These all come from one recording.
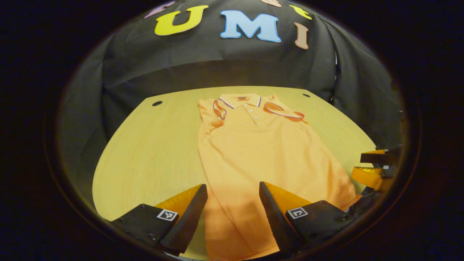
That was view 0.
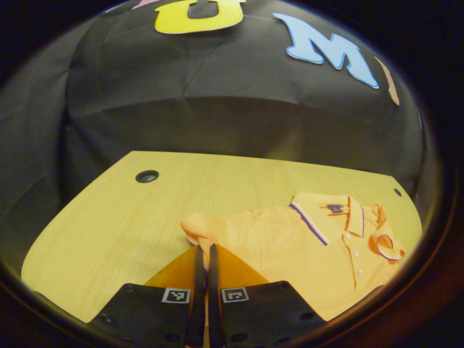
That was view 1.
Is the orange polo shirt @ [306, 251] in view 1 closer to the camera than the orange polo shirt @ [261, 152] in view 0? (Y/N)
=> Y.
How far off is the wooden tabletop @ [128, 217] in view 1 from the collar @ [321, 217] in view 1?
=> Approx. 13.1 in.
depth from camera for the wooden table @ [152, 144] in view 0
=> Approx. 11.3 in.
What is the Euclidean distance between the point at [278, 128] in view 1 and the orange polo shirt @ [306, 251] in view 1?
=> Approx. 13.8 in.
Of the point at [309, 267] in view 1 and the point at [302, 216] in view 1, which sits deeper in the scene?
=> The point at [302, 216] in view 1.
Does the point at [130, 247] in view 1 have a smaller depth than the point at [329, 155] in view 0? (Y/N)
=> Y.
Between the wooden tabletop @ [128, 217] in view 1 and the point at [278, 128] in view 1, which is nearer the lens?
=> The wooden tabletop @ [128, 217] in view 1.
